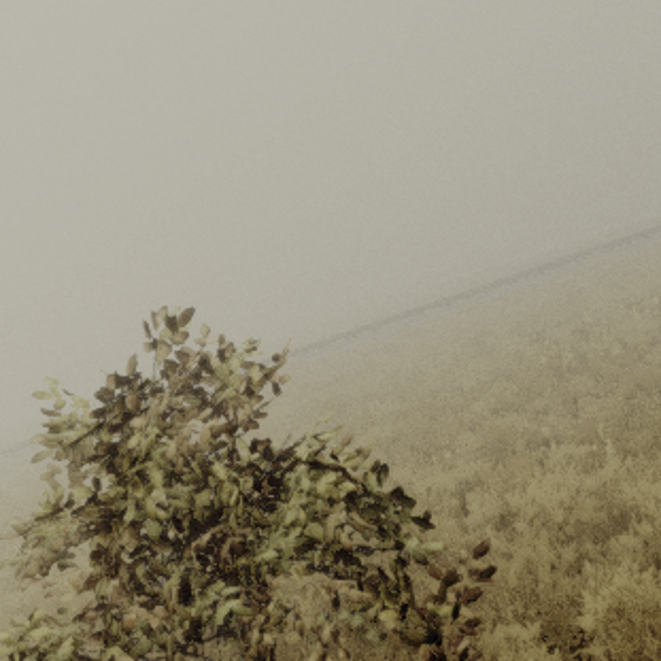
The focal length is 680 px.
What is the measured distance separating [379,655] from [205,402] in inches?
82.2

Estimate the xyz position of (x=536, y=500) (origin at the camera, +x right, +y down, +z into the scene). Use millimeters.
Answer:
(1878, 1615, 6436)

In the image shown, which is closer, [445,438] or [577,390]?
[445,438]

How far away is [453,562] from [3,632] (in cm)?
410

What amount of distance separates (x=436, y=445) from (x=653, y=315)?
7567mm

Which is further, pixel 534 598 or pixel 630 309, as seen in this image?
pixel 630 309

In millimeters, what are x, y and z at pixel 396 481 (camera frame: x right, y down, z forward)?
(871, 2139, 9428)

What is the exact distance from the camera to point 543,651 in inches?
173

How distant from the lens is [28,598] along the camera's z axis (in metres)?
8.92

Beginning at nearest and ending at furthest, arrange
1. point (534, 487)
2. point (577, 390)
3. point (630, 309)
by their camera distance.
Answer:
point (534, 487)
point (577, 390)
point (630, 309)

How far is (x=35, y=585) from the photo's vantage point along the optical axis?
8.71 m

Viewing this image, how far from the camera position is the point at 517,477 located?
694 centimetres

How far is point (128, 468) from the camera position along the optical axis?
3.27m

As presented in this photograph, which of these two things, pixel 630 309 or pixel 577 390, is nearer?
pixel 577 390

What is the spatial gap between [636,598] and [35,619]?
140 inches

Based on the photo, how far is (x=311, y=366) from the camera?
26.2 meters

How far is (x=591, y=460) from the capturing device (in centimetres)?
799

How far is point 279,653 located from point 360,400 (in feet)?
33.3

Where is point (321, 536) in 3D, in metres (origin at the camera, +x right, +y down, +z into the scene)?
(-0.06, 1.14, 3.63)

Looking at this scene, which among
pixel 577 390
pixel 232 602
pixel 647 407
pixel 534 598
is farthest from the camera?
pixel 577 390
